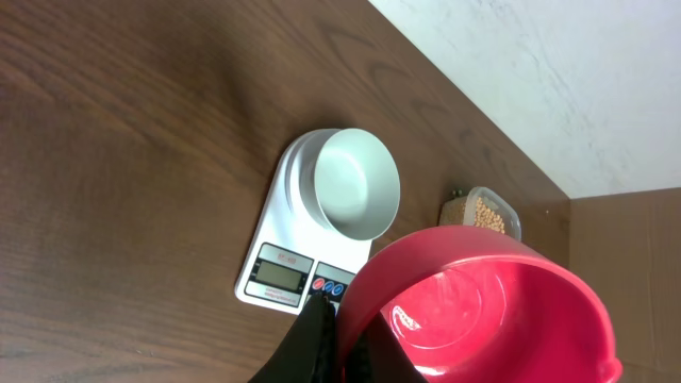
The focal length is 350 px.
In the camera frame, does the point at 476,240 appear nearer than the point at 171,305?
Yes

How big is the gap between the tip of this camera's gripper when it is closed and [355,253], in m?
0.33

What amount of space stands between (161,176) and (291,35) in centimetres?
23.5

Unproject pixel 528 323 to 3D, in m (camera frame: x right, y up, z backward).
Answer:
(0.060, -0.043, -0.111)

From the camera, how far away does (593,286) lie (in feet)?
2.91

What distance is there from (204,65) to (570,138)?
74.0 cm

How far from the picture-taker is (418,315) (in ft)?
0.35

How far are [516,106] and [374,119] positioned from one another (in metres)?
0.35

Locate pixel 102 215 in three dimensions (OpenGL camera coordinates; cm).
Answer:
(-20.2, -2.0, -28.7)

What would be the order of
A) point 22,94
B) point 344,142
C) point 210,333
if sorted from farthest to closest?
point 344,142 > point 210,333 > point 22,94

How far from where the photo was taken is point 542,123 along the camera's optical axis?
713mm

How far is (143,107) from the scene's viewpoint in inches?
12.42

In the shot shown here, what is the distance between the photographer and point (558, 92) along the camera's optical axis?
622 millimetres

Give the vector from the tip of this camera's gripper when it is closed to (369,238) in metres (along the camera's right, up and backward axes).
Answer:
(0.028, -0.015, -0.269)

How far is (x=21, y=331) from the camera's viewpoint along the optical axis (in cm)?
24.9

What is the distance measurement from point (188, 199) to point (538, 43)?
1.814ft

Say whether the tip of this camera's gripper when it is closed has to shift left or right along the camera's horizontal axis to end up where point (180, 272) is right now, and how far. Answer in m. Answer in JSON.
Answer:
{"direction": "left", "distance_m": 0.151}

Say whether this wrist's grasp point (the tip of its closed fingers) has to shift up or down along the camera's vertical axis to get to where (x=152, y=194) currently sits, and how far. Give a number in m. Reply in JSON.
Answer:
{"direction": "up", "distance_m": 0.032}

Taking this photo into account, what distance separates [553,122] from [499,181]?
15.8cm

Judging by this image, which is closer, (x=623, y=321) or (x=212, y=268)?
(x=212, y=268)

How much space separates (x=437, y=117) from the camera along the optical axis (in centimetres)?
60.9

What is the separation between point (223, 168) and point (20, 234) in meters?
0.17

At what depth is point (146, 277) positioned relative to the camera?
0.30 metres

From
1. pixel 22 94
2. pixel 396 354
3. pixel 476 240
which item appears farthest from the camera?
pixel 22 94

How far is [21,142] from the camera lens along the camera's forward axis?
0.854ft

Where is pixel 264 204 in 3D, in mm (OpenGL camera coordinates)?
(-87, -14, -381)

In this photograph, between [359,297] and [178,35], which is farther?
[178,35]
